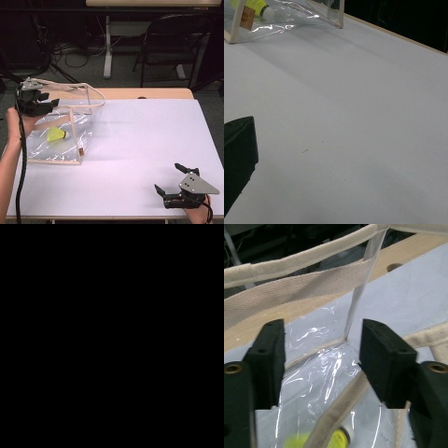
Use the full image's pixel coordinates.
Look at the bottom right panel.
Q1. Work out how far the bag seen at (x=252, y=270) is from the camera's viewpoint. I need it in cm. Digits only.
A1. 12.0

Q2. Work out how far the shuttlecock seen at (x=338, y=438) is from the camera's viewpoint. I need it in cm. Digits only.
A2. 23.8

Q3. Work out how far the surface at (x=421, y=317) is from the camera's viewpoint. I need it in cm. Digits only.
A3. 37.2

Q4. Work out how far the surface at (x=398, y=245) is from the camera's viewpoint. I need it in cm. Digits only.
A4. 54.2

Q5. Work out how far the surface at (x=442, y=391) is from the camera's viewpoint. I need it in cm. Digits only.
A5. 6.6

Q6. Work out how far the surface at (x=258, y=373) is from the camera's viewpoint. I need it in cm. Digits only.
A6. 7.6

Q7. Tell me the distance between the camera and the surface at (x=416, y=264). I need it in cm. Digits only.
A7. 46.2

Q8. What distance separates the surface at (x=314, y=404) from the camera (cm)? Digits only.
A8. 27.4

